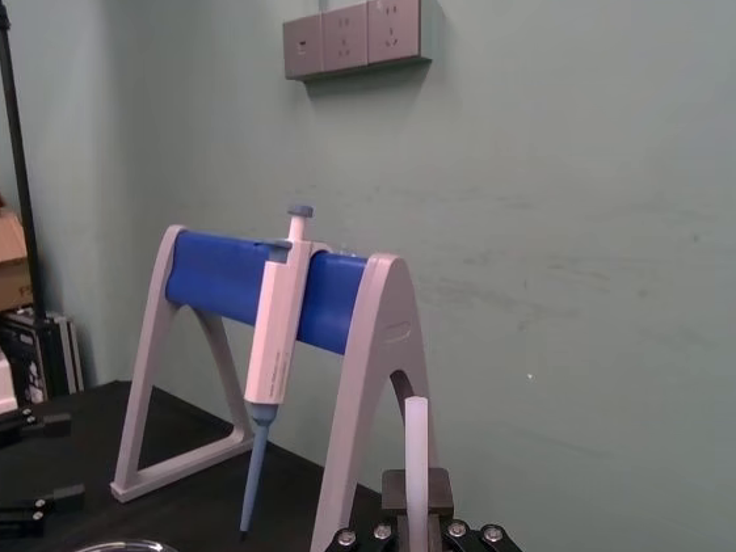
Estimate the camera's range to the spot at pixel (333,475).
About 0.339 meters.

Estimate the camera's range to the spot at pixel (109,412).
About 0.718 meters.

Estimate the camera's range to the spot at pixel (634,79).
About 0.576 meters.

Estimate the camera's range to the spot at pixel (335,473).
About 0.339 meters.

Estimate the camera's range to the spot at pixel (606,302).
About 0.624 meters.

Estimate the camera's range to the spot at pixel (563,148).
About 0.634 meters.

